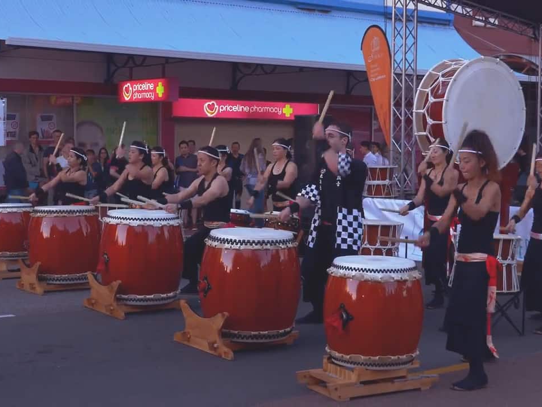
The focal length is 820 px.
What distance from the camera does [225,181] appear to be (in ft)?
28.6

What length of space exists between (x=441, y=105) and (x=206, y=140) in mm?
8505

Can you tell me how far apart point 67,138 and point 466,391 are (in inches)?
502

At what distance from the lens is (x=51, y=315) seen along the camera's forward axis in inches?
337

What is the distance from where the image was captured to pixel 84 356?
22.6ft

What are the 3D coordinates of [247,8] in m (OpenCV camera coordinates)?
(-0.57, -4.72, 19.93)

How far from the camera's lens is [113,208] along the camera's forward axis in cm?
1425

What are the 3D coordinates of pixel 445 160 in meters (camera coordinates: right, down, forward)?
(1.95, -0.48, 9.26)

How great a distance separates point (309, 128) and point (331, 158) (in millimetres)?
5646

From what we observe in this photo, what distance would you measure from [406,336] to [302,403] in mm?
899

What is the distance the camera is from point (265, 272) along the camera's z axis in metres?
6.86

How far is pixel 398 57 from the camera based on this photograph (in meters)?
19.4

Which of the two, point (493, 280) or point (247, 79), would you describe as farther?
point (247, 79)

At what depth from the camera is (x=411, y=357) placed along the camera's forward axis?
19.8ft

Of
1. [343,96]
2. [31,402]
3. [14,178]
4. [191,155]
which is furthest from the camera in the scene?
[343,96]

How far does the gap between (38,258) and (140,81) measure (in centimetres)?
733

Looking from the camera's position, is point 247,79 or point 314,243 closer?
point 314,243

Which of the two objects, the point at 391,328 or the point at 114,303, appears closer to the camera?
the point at 391,328

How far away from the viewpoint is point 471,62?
486 inches

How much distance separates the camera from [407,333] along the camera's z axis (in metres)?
5.93

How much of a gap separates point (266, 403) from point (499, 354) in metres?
2.57

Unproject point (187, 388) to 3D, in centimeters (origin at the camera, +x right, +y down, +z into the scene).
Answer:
(-61, 135, 602)

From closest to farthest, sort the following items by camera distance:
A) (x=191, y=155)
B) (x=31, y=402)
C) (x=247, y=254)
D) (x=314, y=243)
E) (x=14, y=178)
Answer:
(x=31, y=402) → (x=247, y=254) → (x=314, y=243) → (x=14, y=178) → (x=191, y=155)
